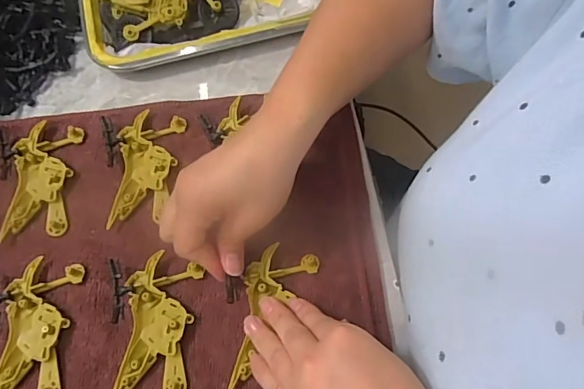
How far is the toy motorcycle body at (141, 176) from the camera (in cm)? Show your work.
Endpoints: (145, 109), (114, 226)
Real size ≈ 10.0 cm
Size in pixels = √((145 − 114)² + (226 − 109)²) = 121 px
Focal length ≈ 450 px
Depth = focal length × real size / size in pixels = 450 × 10.0 / 121 = 37.2 cm
